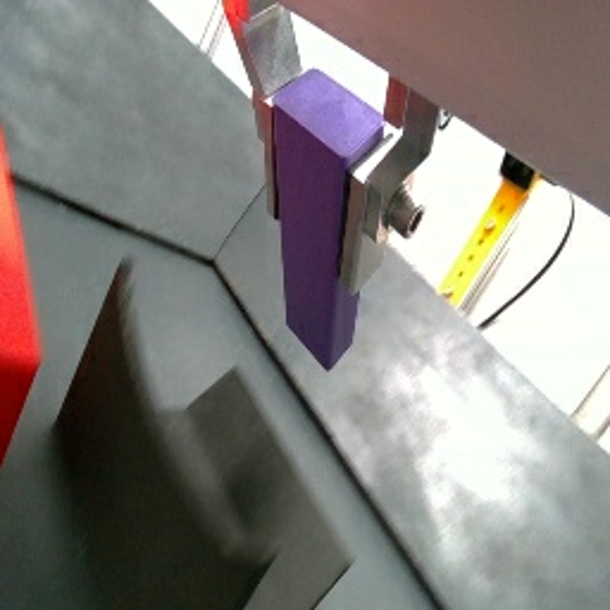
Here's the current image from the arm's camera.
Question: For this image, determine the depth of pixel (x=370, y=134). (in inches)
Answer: The depth is 4.3 inches.

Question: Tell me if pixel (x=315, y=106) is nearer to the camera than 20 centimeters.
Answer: Yes

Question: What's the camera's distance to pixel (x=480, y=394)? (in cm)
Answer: About 37.0 centimeters.

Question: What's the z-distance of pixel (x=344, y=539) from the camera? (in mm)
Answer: 271 millimeters from the camera.

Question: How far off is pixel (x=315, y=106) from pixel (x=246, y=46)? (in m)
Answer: Around 0.025 meters, point to point.

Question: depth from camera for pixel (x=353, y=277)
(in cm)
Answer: Roughly 13.0 centimeters.

